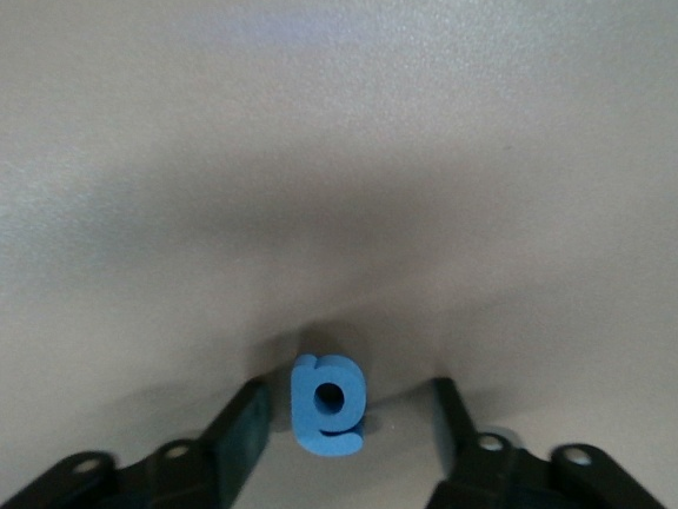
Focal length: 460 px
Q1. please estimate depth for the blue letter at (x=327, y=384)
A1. about 5.9 in

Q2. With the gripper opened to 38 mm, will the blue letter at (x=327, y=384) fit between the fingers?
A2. yes

